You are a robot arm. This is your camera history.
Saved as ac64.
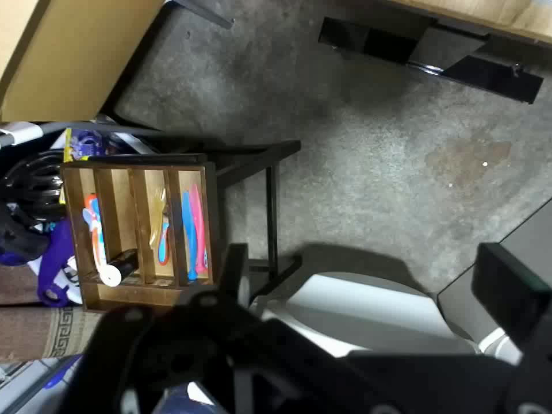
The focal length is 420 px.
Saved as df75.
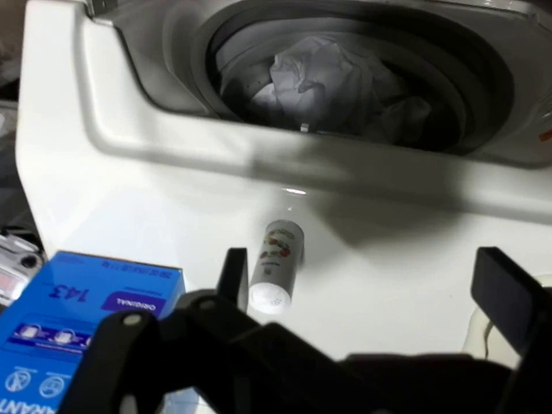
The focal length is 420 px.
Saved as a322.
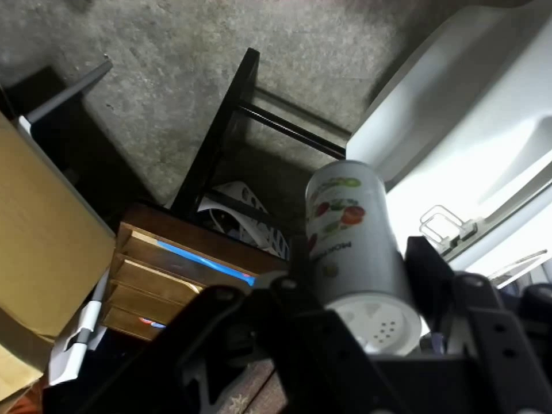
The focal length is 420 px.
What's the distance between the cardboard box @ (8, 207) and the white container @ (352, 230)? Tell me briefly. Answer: Best guess: 0.91 m.
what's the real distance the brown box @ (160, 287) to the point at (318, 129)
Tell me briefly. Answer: approx 0.78 m
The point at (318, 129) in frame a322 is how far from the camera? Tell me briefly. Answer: Looks like 1.34 m.
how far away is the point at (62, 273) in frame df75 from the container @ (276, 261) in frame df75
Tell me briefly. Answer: Just about 0.26 m.
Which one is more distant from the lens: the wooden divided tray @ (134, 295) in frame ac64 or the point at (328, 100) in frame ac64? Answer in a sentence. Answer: The point at (328, 100) in frame ac64 is further.
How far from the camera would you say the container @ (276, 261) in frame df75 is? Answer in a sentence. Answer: I'd estimate 0.38 m.
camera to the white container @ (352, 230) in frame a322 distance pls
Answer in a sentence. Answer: The depth is 0.15 m.
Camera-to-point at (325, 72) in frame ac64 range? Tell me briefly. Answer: 1.40 m, roughly.
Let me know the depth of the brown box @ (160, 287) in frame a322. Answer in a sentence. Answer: I'd say 0.75 m.
